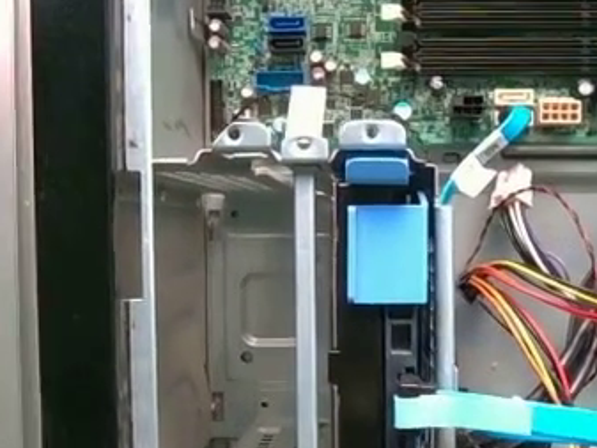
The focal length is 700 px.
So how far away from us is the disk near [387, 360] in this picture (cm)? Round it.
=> Roughly 19 centimeters from the viewpoint.
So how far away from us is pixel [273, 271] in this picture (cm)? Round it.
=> Roughly 34 centimeters from the viewpoint.
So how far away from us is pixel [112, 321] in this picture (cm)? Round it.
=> Roughly 17 centimeters from the viewpoint.
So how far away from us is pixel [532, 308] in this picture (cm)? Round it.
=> Roughly 32 centimeters from the viewpoint.
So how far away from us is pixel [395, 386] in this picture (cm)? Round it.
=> Roughly 18 centimeters from the viewpoint.
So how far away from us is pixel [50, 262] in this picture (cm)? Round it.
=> Roughly 17 centimeters from the viewpoint.
